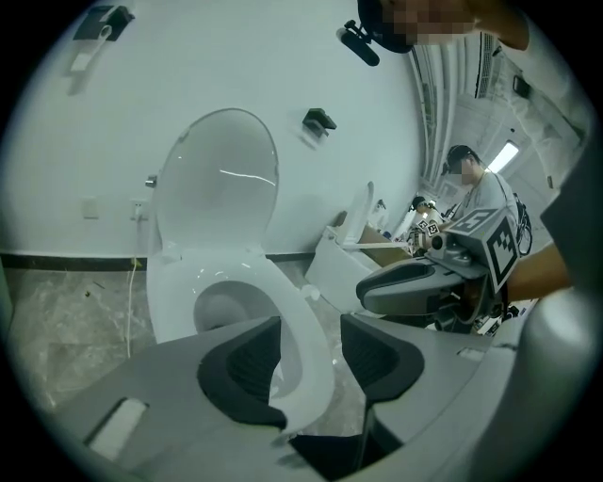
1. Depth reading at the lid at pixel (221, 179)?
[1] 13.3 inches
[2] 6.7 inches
1
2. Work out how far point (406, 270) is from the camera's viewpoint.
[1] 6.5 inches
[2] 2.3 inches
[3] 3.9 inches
1
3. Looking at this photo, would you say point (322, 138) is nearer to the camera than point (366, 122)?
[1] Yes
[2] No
1
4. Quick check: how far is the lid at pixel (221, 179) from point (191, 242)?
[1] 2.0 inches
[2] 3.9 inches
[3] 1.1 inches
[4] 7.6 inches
4
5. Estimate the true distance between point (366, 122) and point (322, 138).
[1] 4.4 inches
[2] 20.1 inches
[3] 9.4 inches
2
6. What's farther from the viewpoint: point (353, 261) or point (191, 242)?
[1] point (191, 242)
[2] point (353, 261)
2
